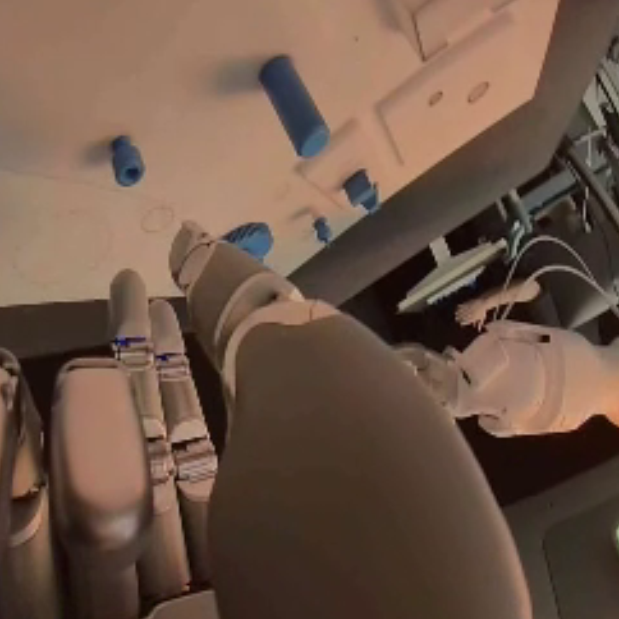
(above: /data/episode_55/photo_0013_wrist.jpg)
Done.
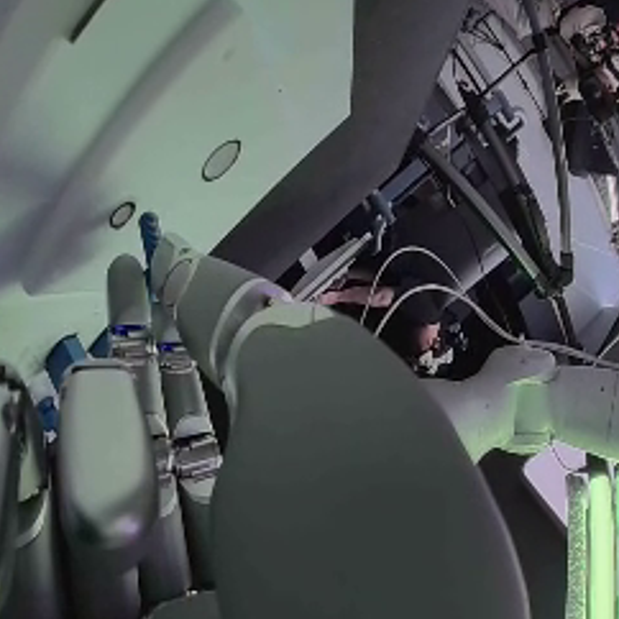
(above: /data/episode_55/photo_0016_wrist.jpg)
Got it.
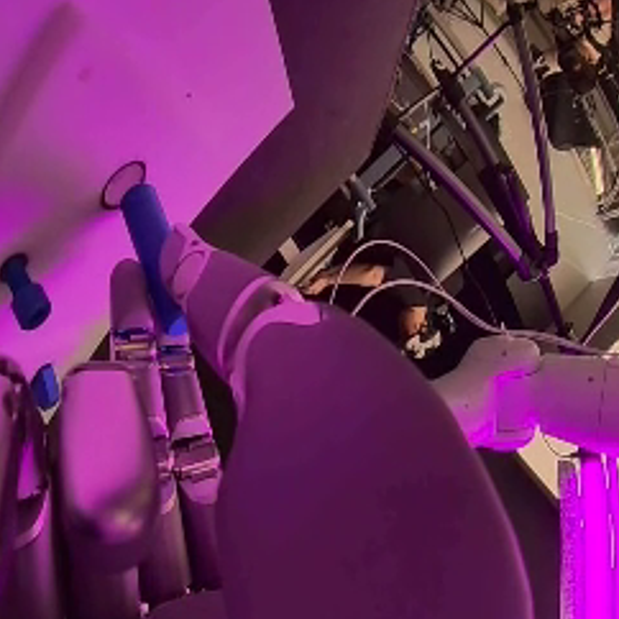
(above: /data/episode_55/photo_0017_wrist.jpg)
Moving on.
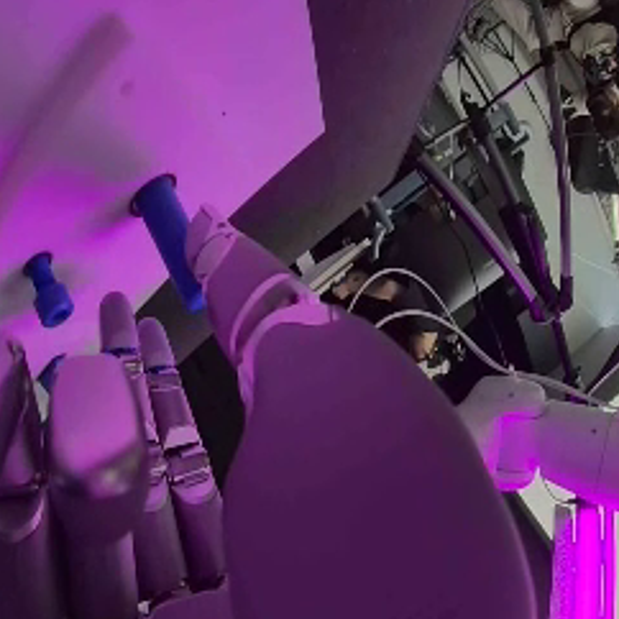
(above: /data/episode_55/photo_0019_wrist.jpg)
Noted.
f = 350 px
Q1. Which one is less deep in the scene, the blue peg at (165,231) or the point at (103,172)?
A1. the point at (103,172)

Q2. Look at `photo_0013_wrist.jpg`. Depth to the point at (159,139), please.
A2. 15.4 cm

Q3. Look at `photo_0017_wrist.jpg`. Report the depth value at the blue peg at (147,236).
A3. 12.4 cm

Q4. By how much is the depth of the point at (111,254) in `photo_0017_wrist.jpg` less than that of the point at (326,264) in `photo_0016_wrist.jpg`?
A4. 144.4 cm

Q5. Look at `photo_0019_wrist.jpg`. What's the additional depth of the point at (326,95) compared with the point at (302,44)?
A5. 5.7 cm

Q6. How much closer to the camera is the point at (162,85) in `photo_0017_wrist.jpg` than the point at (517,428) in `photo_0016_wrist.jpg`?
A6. 31.7 cm

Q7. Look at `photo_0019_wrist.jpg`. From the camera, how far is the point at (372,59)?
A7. 19.0 cm

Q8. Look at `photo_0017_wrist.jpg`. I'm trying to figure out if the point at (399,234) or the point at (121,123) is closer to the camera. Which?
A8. the point at (121,123)

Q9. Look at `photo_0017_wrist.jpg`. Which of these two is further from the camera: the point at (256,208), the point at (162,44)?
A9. the point at (256,208)

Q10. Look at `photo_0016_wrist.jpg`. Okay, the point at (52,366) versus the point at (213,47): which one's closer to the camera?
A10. the point at (213,47)

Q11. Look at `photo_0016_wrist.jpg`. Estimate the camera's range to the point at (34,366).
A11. 14.8 cm

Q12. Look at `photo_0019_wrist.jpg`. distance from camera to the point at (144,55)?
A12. 8.1 cm

